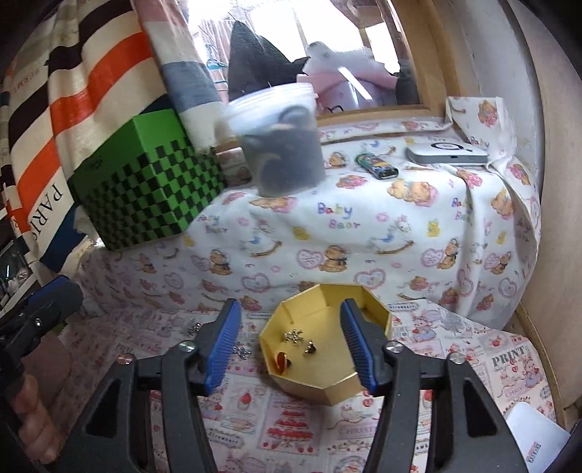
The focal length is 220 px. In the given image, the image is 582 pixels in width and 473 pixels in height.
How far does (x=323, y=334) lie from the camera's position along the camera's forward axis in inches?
8.82

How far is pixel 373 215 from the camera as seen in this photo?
0.595 ft

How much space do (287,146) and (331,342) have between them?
0.20 m

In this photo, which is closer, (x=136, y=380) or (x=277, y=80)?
(x=136, y=380)

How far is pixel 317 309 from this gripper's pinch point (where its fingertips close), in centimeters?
13.4

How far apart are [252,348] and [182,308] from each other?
0.16 m

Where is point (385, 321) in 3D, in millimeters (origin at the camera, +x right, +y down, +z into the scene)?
(90, 72, 190)

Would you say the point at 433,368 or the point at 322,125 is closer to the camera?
the point at 433,368

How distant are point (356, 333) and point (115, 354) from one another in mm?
372

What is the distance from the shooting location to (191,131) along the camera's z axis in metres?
0.20

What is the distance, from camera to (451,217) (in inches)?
6.83

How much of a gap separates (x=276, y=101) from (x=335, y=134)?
117 millimetres

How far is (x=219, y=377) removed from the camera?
0.07 m

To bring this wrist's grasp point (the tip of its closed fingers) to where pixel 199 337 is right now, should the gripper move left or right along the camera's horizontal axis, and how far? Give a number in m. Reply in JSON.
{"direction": "left", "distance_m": 0.040}

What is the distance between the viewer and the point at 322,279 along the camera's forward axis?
0.787 ft

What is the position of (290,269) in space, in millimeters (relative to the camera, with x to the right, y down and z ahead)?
(-1, 25, 238)

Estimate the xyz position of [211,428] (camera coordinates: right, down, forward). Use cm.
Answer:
(-7.6, 17.5, 14.9)

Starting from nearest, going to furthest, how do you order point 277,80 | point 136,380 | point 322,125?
point 136,380, point 322,125, point 277,80

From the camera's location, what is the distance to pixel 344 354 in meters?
0.20

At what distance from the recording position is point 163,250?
0.25m

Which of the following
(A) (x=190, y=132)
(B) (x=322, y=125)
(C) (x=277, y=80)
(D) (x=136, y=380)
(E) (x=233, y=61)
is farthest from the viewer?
(E) (x=233, y=61)

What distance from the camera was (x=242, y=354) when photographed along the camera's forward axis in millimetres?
228

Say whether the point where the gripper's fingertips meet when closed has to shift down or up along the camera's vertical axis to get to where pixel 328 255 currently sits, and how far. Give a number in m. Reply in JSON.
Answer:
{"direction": "up", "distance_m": 0.027}

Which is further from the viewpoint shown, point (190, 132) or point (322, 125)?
point (322, 125)

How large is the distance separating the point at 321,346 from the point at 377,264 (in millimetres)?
103

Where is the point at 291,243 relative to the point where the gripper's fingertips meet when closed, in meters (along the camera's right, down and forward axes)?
(-0.001, -0.038, 0.092)
